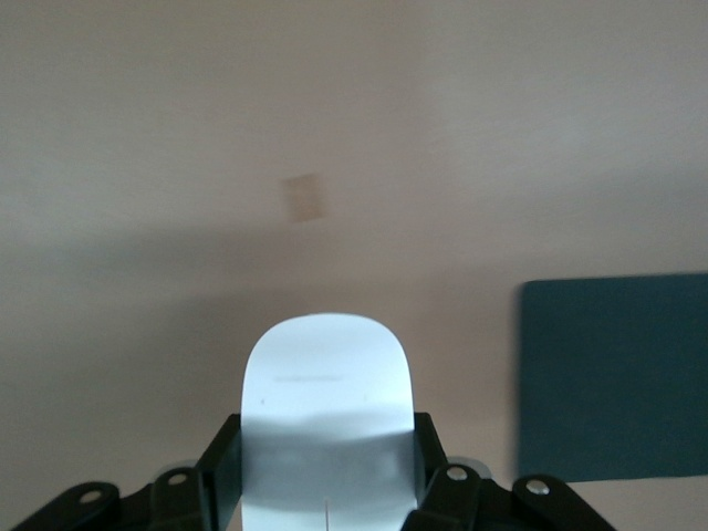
What distance is pixel (636, 172) from the camera at? No need to be exact. Answer: 29cm
Is pixel (395, 499) further back in the scene than pixel (446, 41)? Answer: No
What's the camera's distance to pixel (304, 311)? No need to be exact. Answer: 30cm
